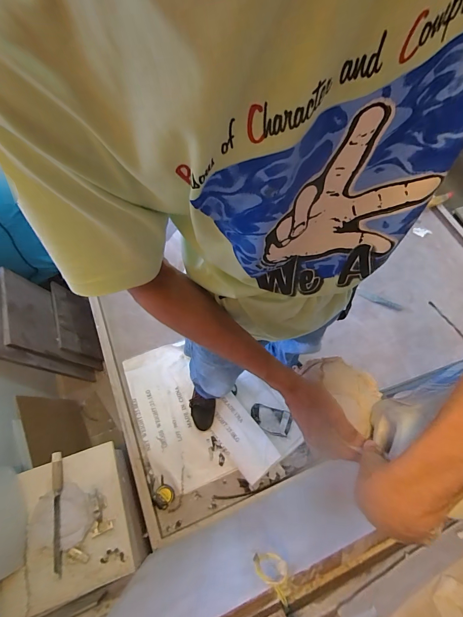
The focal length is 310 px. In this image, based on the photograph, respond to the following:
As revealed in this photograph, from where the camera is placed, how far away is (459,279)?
62.67 inches

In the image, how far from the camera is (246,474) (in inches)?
44.57

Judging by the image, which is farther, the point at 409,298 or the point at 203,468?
the point at 409,298

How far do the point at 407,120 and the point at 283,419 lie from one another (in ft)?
3.872

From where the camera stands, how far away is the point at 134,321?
4.654ft

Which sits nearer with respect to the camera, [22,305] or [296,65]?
[296,65]

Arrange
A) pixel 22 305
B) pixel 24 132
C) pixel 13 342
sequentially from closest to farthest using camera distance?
pixel 24 132 → pixel 13 342 → pixel 22 305

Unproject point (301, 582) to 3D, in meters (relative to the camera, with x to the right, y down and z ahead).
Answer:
(0.107, 0.417, 0.473)

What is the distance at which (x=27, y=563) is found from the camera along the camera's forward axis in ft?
2.907

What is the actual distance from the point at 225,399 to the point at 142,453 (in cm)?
37.0

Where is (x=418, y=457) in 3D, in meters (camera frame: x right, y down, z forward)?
(0.146, 0.117, 0.243)

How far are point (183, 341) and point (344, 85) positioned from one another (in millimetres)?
1265

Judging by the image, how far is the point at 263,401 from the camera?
126.9cm

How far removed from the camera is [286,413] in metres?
1.243

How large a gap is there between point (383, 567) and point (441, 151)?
56.7 cm

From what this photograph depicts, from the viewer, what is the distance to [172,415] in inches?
48.99

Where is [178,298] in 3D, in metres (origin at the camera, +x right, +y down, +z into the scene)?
(-0.069, -0.013, 0.403)

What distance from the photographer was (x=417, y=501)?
24.1 centimetres

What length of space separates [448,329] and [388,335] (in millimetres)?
270

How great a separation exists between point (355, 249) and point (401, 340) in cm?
129.5

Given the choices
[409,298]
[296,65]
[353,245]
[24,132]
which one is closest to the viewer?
[296,65]

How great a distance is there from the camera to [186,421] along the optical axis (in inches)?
48.62

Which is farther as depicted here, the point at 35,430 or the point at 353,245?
the point at 35,430
